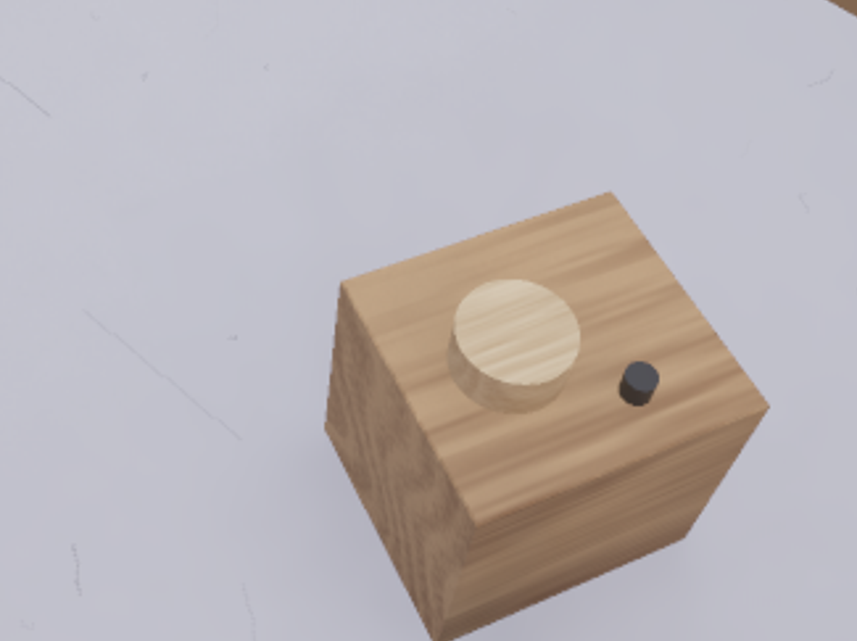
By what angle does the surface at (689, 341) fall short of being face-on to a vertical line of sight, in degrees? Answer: approximately 0°
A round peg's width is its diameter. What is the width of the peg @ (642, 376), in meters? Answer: approximately 0.008 m
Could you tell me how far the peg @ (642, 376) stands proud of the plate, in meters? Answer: approximately 0.006 m
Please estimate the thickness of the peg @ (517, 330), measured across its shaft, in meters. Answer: approximately 0.027 m
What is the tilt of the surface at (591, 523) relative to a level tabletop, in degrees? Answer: approximately 90°
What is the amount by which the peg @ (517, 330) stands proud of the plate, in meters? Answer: approximately 0.012 m
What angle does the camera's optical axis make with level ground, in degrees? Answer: approximately 55°
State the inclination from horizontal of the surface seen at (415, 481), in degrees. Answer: approximately 90°
